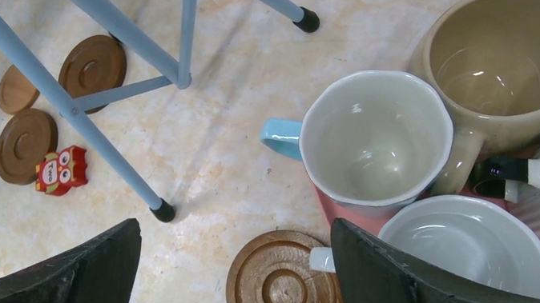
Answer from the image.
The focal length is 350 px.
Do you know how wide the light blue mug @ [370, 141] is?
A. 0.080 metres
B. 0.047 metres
A
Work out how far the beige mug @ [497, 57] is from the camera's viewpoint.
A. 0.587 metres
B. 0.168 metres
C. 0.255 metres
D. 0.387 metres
C
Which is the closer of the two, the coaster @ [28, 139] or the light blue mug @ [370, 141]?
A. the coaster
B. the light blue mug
B
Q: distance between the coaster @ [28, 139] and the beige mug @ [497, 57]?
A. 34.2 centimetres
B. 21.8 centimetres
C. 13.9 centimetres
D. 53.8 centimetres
D
